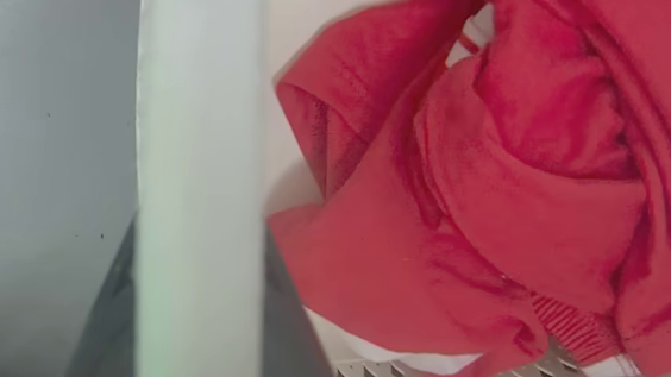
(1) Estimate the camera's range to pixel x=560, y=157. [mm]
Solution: 232 mm.
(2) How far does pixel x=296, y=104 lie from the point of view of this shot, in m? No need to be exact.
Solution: 0.25 m.
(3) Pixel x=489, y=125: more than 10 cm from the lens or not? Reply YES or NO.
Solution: YES.
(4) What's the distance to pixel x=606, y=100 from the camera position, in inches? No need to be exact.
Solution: 9 in.
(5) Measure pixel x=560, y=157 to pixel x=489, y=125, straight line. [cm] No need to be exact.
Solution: 3 cm.
